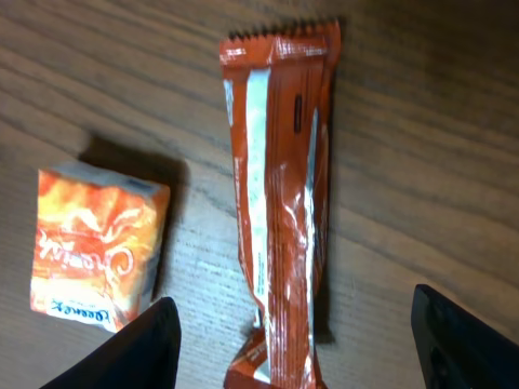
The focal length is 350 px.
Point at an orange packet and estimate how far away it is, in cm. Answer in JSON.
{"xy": [102, 206], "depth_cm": 14.6}
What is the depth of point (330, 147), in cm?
15.7
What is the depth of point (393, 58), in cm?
14.6
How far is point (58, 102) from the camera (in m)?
0.163
